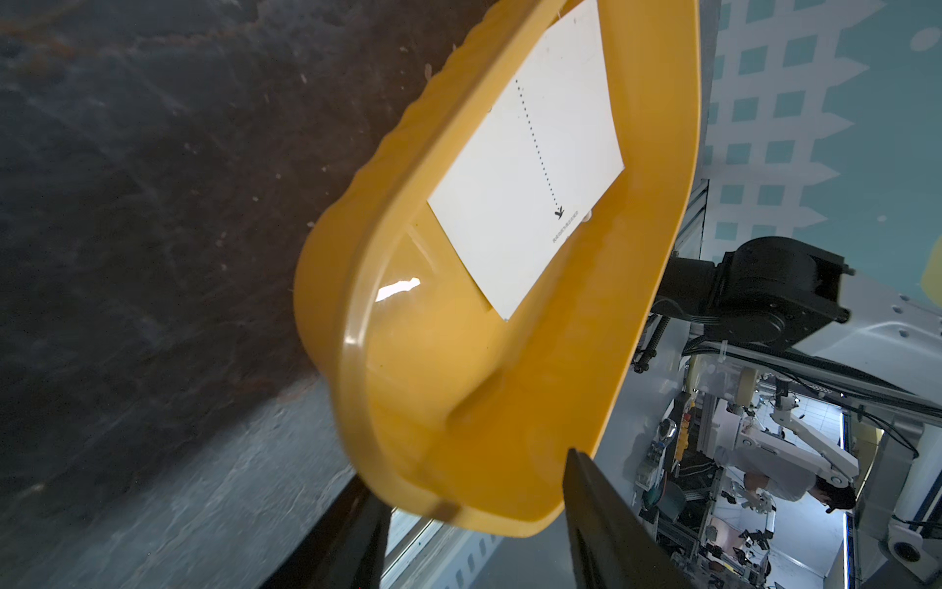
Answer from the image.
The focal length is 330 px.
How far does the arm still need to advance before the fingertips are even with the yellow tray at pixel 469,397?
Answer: I'd say 6.9 centimeters.
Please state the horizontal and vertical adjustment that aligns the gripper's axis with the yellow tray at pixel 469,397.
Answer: Move the gripper 0.3 centimeters to the left and 4.0 centimeters down.
